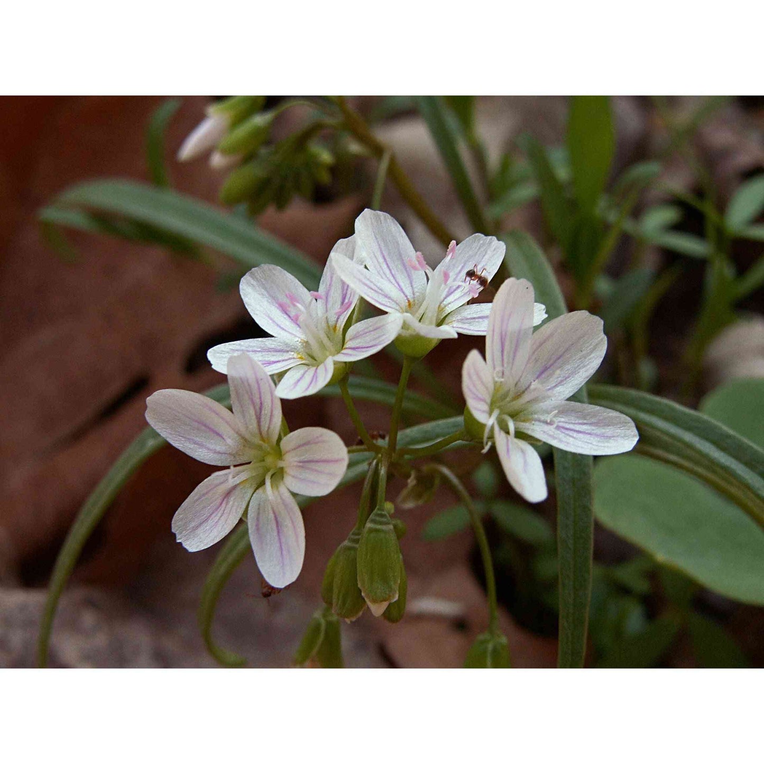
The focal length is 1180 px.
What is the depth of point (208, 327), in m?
0.17
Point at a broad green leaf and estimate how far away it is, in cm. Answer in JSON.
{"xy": [563, 475], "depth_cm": 9.4}
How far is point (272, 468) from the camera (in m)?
0.09
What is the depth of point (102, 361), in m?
0.17
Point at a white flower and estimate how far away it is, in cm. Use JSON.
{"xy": [254, 469], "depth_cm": 8.5}
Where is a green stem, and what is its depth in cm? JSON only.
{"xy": [480, 541], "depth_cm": 9.8}
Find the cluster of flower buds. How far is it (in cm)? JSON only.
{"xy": [259, 155], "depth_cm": 12.8}
